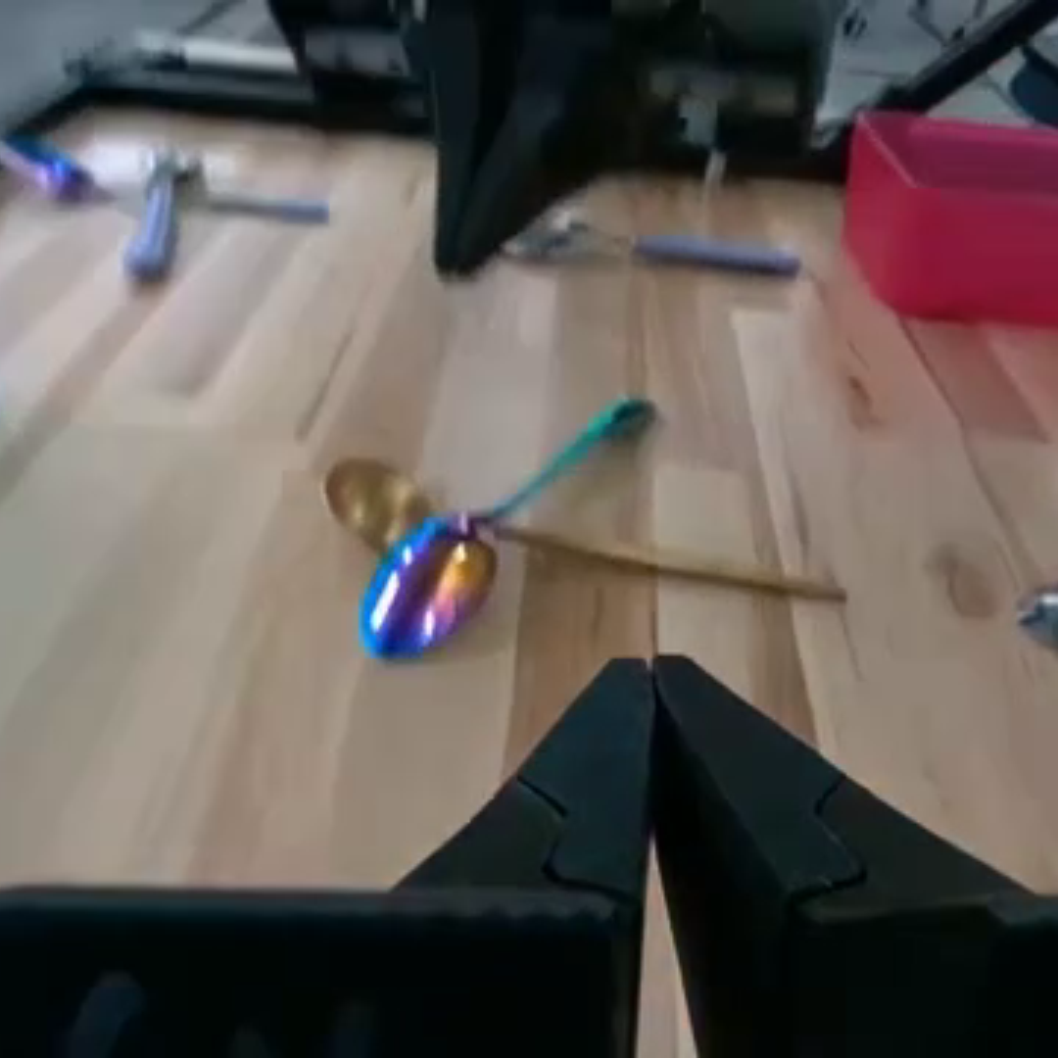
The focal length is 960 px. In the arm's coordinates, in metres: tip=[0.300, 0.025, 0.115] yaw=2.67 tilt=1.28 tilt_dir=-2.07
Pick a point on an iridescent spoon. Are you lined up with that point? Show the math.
Iridescent spoon: pixel (433, 574)
Going straight down, the gripper lands: below the picture
Offset right in the picture ~ -0.045 m
Offset up in the picture ~ 0.150 m
Picture right, in the arm's axes = (cos(yaw), sin(yaw)) = (cos(2.67), sin(2.67)) = (-0.891, 0.454)
Picture up, in the arm's axes = (-sin(yaw), cos(yaw)) = (-0.454, -0.891)
Move = offset right * picture right + offset up * picture up = -0.045 * (-0.891, 0.454) + 0.150 * (-0.454, -0.891) = (-0.028, -0.154) m
New position = tip + move = (0.300, 0.025) + (-0.028, -0.154) = (0.272, -0.129) m
Length of the move = sqrt((-0.028)**2 + (-0.154)**2) = 0.157 m
Lined up (within 0.02 m)? 0.157 >= 0.02, so no
